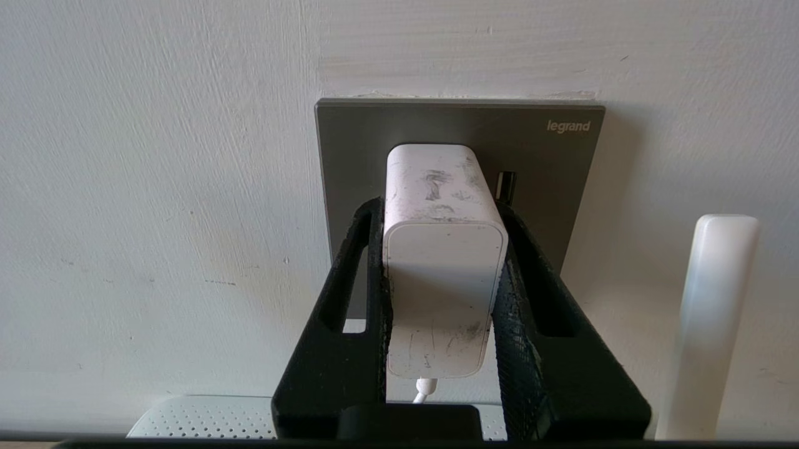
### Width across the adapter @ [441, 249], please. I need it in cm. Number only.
2.9

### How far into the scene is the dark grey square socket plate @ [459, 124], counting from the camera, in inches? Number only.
5.0

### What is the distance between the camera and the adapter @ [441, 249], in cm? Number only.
9.7

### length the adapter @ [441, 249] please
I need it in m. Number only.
0.071

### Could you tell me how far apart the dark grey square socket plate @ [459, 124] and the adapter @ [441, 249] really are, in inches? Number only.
1.9

